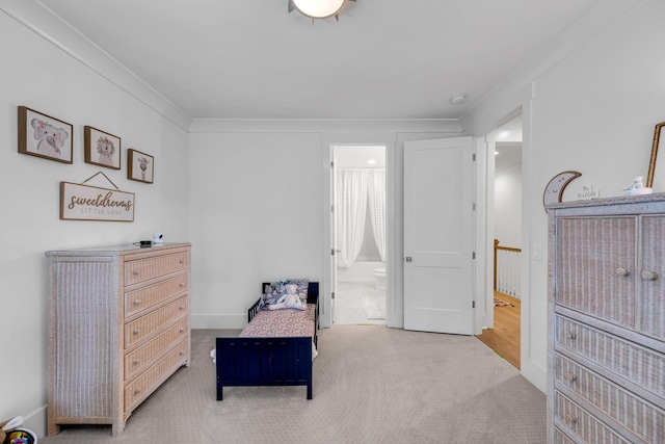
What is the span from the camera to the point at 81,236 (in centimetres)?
212

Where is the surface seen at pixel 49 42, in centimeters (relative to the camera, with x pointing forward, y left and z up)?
(188, 182, 116)

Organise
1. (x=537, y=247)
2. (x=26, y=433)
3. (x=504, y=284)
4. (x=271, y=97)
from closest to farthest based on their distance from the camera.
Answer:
1. (x=26, y=433)
2. (x=537, y=247)
3. (x=271, y=97)
4. (x=504, y=284)

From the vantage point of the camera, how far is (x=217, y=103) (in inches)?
127

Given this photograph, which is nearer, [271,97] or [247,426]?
[247,426]

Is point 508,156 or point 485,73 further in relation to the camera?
point 508,156

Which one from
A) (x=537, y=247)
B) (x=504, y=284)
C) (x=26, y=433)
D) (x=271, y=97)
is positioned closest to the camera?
(x=26, y=433)

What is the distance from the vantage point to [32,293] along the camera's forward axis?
178 cm

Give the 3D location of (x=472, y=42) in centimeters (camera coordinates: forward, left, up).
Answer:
(211, -101, 129)

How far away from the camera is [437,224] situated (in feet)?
11.5

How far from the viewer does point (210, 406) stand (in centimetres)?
217

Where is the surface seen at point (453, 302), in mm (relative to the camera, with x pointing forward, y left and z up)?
(3473, -1438, -951)

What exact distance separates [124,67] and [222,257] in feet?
7.28

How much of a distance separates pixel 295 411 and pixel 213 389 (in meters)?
0.75

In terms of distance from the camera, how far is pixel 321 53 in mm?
2244

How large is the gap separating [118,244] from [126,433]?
1.39m

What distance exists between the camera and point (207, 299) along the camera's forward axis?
148 inches

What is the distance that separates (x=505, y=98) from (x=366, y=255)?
4404mm

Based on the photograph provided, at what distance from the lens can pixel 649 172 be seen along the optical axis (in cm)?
150

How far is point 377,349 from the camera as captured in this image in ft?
10.1

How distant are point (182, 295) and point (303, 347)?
1230 mm

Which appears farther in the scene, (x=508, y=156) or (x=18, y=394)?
(x=508, y=156)

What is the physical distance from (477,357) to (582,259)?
2.07 m
